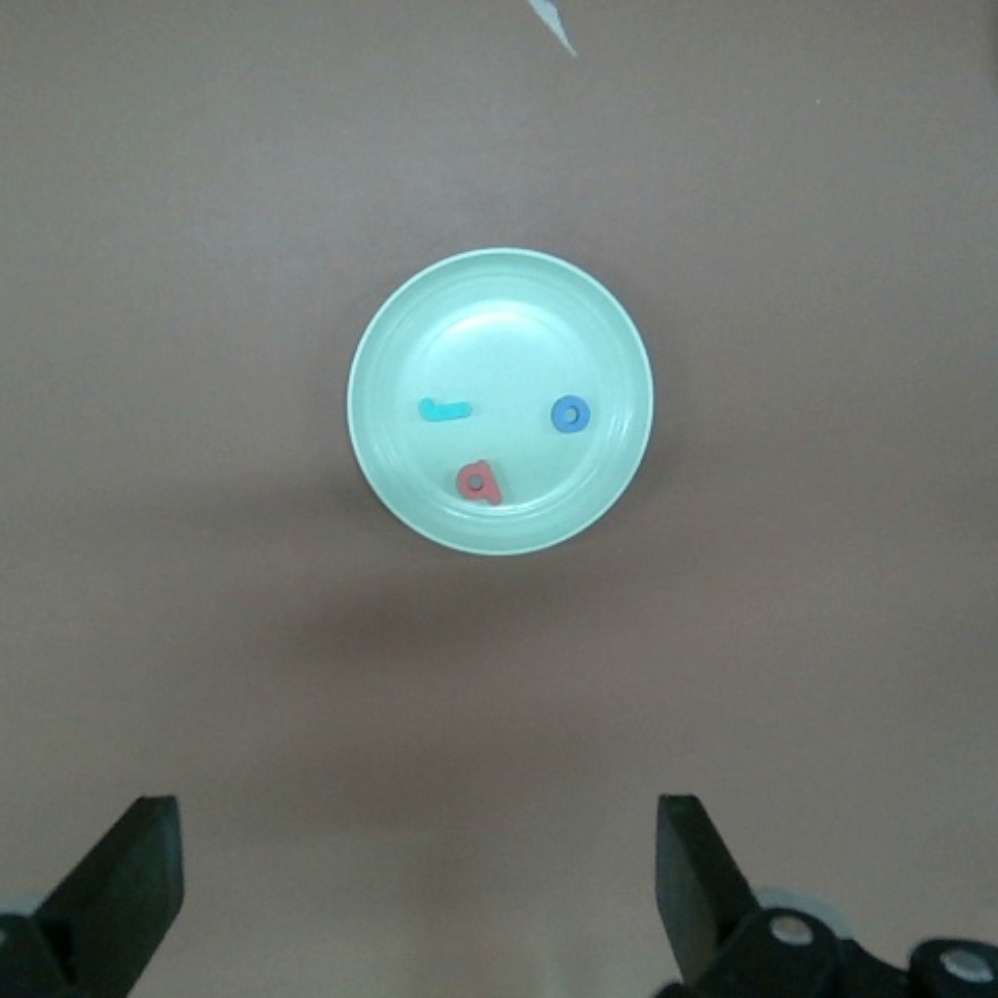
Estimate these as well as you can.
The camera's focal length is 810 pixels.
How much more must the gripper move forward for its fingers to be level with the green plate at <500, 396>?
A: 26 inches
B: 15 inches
B: 15 inches
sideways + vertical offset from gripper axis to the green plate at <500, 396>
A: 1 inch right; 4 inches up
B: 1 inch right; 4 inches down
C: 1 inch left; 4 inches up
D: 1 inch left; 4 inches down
A: 1 inch right; 4 inches up
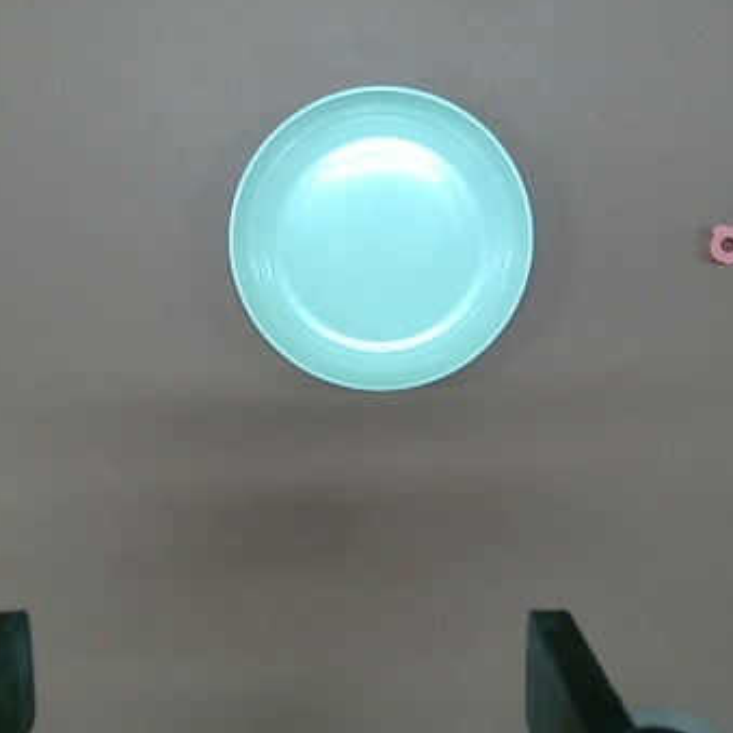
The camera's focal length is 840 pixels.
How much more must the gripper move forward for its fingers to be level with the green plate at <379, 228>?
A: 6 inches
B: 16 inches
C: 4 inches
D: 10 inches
B: 16 inches
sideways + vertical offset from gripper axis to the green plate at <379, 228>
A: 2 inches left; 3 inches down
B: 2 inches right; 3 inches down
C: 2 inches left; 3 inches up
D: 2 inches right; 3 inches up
D: 2 inches right; 3 inches up
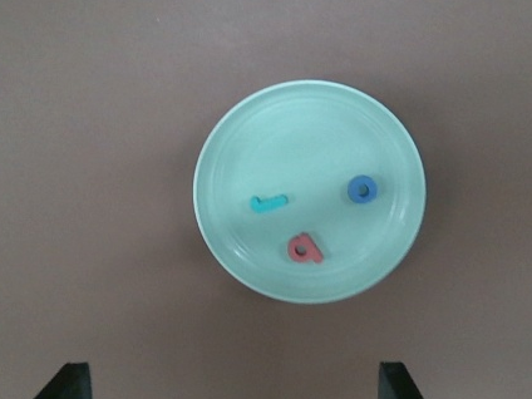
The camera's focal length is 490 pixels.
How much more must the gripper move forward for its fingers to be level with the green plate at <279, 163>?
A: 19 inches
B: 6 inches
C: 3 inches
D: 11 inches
D: 11 inches
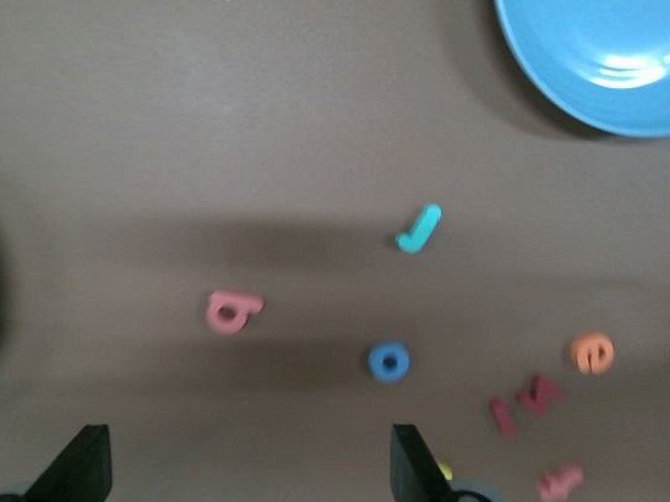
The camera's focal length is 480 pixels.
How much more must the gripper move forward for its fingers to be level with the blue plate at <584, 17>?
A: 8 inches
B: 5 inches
B: 5 inches
